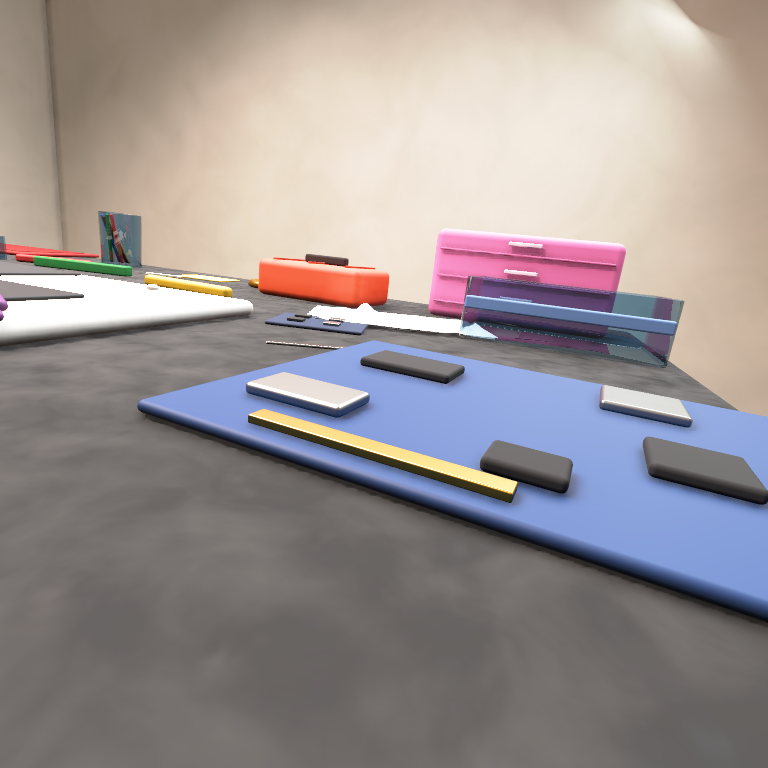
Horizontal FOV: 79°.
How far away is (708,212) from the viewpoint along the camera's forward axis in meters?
1.805

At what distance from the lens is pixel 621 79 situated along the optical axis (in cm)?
180.7

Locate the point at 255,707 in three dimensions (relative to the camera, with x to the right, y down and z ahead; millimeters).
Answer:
(-29, 73, 105)

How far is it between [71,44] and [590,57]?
2764 mm

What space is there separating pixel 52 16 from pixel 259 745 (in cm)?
378.6

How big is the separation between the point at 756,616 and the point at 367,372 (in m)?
0.278

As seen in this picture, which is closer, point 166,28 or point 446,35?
point 446,35

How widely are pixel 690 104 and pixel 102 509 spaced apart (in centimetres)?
230.7

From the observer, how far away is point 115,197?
107.56 inches

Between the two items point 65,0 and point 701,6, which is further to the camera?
point 65,0

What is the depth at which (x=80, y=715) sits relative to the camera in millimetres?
99

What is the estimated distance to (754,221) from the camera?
69.44 inches

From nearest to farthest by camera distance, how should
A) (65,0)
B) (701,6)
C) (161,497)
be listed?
(161,497)
(701,6)
(65,0)

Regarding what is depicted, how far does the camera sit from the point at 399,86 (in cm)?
208.1

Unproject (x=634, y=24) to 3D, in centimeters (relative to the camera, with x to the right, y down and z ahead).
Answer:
(95.2, -136.6, 175.7)

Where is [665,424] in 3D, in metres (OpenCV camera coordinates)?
(0.199, 0.029, 0.327)

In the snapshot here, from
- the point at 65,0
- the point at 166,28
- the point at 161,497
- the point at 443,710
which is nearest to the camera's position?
the point at 443,710

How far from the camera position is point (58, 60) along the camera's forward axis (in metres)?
2.659

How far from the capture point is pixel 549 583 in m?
0.159

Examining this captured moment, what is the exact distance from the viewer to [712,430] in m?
0.325

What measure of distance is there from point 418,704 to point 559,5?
2.419 m

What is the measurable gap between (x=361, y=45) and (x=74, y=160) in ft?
6.202

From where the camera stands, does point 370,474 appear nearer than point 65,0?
Yes
